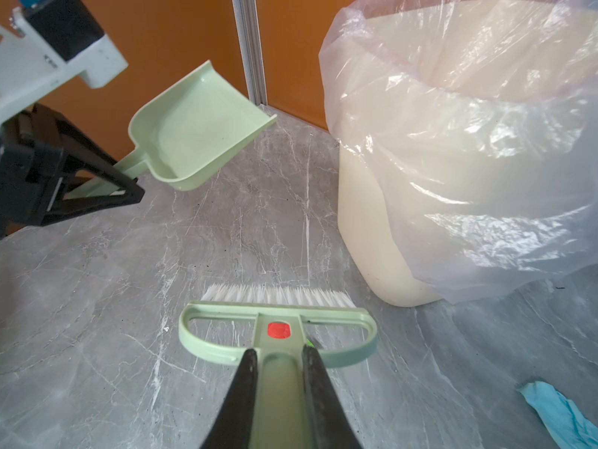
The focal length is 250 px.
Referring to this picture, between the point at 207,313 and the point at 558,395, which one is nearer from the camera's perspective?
the point at 207,313

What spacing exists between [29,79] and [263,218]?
344 mm

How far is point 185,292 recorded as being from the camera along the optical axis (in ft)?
1.221

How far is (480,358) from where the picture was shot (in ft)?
1.021

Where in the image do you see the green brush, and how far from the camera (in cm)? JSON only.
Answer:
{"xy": [275, 323], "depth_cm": 10.8}

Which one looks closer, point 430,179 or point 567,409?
point 430,179

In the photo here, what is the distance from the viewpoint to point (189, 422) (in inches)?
10.76

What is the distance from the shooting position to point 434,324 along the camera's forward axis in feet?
1.100

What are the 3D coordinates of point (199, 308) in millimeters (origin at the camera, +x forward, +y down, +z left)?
(117, 37, 48)

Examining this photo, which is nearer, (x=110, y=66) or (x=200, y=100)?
(x=110, y=66)

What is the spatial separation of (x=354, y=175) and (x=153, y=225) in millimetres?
382

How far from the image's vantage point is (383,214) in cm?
25.0

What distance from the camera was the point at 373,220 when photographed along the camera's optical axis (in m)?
0.274

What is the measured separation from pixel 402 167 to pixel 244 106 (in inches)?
6.21

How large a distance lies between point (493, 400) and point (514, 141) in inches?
10.77

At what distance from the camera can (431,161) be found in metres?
0.166

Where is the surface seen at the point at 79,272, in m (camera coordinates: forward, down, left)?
(0.399, 0.076, 0.372)

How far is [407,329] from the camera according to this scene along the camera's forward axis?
0.331m
